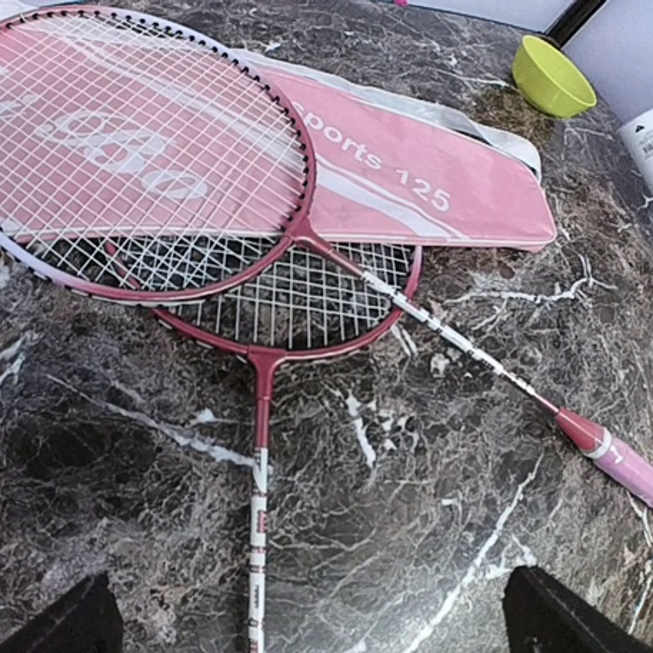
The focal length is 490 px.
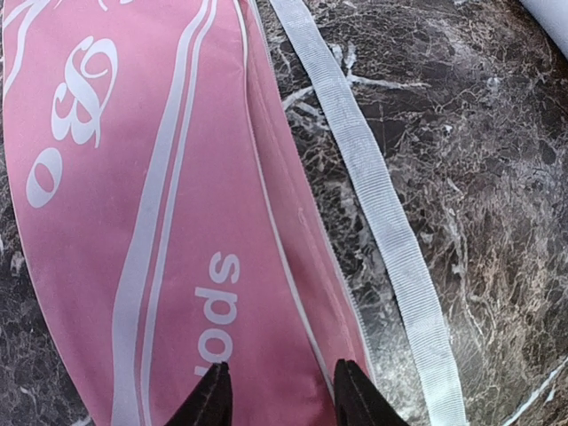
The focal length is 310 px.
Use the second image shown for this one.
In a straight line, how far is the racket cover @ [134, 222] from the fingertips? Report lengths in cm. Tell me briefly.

It measures 9 cm.

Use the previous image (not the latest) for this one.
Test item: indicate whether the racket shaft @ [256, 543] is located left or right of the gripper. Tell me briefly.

Left, no doubt.

